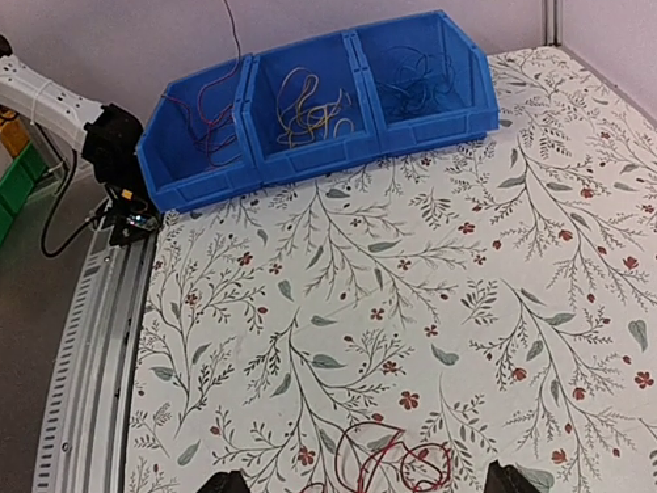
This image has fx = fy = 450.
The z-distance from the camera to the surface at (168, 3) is 655 millimeters.
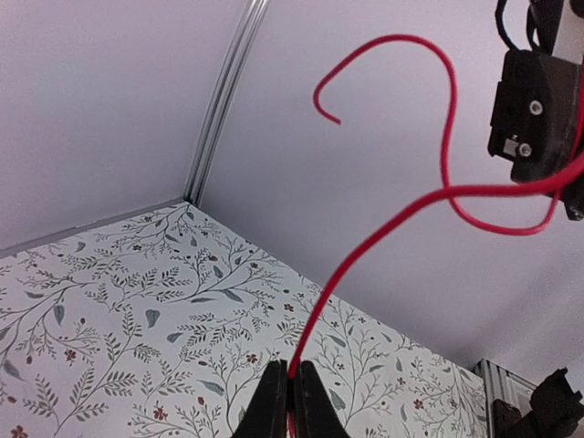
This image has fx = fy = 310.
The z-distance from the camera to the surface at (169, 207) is 589 millimeters.
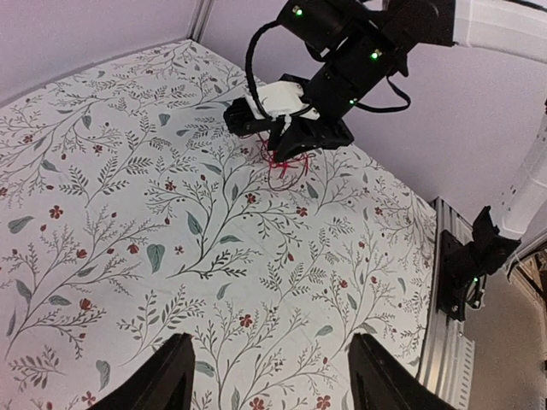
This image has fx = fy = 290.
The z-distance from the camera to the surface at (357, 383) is 83 millimeters.
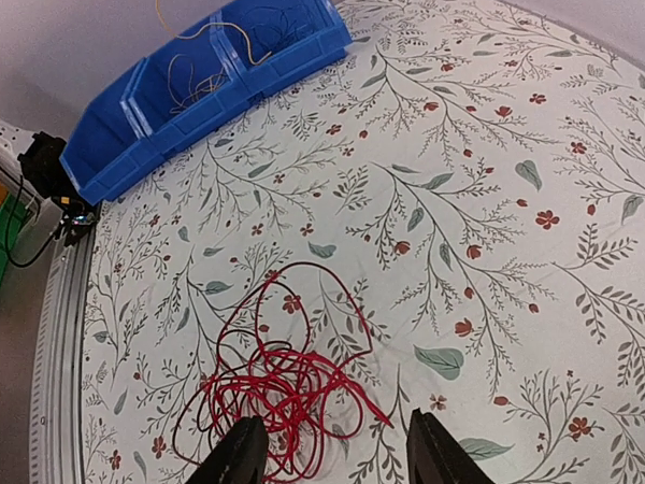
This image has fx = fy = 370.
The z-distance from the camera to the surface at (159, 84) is 544 millimeters.
